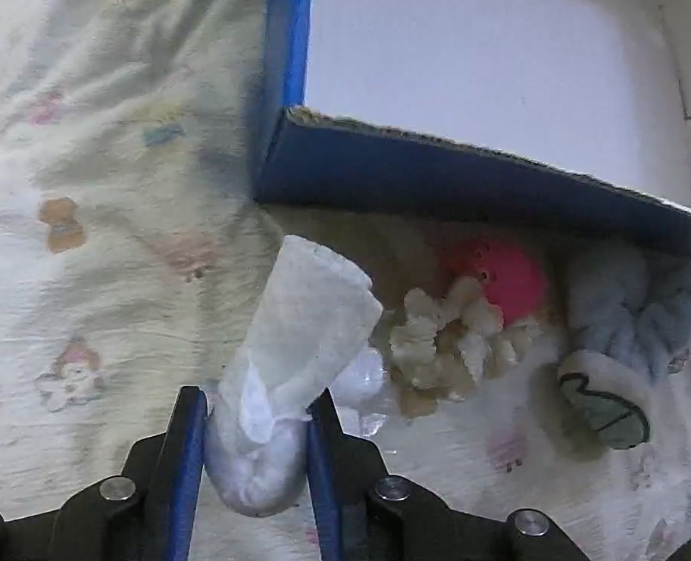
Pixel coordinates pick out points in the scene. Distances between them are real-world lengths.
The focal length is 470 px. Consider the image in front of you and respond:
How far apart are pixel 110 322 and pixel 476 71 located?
0.761 feet

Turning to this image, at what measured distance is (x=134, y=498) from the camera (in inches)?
2.81

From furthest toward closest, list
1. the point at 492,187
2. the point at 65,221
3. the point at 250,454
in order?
1. the point at 65,221
2. the point at 492,187
3. the point at 250,454

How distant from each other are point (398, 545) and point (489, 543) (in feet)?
0.055

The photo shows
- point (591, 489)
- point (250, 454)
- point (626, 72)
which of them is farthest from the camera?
point (626, 72)

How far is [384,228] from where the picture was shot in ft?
0.706

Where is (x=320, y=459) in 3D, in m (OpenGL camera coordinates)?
(-0.004, -0.037, -0.092)

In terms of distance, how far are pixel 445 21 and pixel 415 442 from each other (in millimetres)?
225

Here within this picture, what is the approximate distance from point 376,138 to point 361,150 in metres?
0.012

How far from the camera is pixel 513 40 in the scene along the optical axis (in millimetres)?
250

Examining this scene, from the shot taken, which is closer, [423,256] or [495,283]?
[495,283]

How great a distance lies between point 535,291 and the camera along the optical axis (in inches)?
7.93

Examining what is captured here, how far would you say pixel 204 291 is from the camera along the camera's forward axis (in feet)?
0.611

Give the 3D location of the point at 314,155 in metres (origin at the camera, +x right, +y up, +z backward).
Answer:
(-0.008, 0.035, -0.128)

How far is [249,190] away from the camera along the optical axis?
20.0cm

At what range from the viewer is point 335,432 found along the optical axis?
10.1 centimetres

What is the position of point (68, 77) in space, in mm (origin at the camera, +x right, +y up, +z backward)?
(-140, 109, -196)

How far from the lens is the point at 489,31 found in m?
0.247

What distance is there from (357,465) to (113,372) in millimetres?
126

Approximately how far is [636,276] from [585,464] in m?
0.100

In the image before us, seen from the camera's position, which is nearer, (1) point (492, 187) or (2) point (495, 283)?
(1) point (492, 187)

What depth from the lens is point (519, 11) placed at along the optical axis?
0.831 ft

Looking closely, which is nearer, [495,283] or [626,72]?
[495,283]
